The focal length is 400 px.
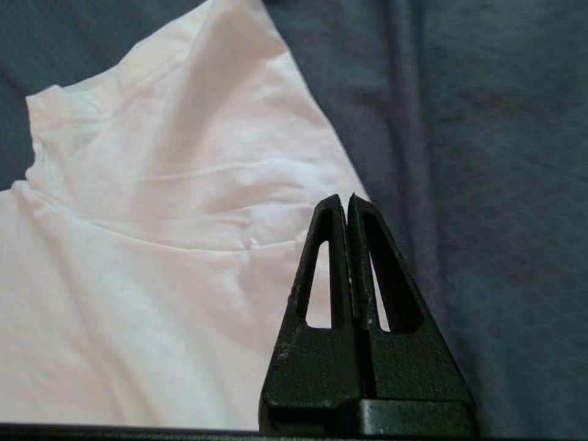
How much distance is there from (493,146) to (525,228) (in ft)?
0.12

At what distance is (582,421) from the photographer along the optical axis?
146 millimetres

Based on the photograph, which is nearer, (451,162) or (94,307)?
(451,162)

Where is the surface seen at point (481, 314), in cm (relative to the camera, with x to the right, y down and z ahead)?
(8.0, 4.0, 16.4)

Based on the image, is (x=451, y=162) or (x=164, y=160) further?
(x=164, y=160)

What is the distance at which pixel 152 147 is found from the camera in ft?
0.79

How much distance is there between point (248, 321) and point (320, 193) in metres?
0.07

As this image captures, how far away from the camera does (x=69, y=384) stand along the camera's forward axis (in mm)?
268

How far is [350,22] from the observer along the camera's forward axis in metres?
0.20

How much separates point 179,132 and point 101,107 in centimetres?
8.0

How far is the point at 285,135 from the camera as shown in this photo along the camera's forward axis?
205 millimetres

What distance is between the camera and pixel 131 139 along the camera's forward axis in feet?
0.84

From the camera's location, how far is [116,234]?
0.25 meters

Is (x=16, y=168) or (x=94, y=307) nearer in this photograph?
(x=94, y=307)

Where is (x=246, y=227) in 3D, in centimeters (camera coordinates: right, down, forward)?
(-2.4, 0.4, 20.7)

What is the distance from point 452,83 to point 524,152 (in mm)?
45

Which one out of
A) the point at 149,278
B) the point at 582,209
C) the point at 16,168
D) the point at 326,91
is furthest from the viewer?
the point at 16,168

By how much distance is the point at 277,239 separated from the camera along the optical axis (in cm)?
18.4

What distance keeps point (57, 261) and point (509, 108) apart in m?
0.28

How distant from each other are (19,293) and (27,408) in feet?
0.27

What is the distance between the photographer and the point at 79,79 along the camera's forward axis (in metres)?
0.29

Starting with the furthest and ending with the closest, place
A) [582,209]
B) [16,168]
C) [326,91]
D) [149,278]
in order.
[16,168]
[149,278]
[326,91]
[582,209]

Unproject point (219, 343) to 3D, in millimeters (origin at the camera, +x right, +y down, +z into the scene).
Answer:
(-39, 66, 212)
